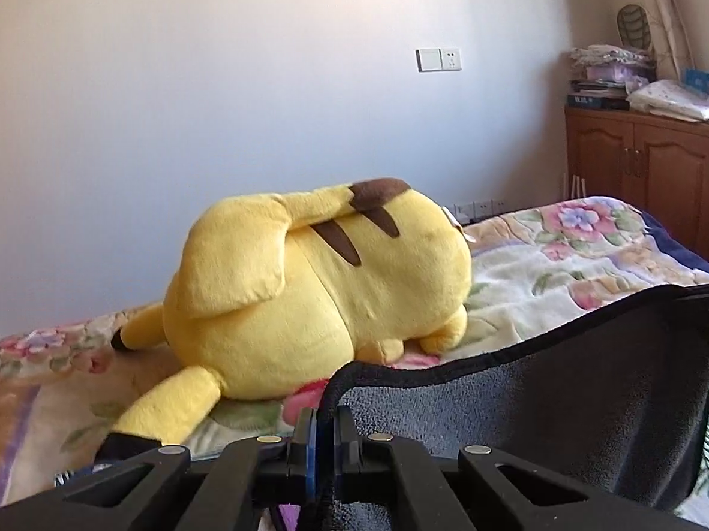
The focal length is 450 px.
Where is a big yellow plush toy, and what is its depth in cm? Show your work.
Location: (324, 295)
Opposite edges: (241, 196), (306, 385)
Apparent span = √((306 - 241)² + (385 - 196)²) = 200 px
Actual span ≈ 22.7 cm
Depth = focal length · actual span / apparent span = 450 · 22.7 / 200 = 51.1 cm
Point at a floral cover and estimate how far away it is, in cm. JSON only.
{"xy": [564, 253], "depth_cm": 75.9}
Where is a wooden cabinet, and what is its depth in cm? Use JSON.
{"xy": [684, 181], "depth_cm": 107.1}
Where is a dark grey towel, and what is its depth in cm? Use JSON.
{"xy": [564, 397], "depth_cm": 19.5}
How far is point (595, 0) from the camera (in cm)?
133.9
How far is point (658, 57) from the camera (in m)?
1.152
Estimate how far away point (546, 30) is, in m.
1.381
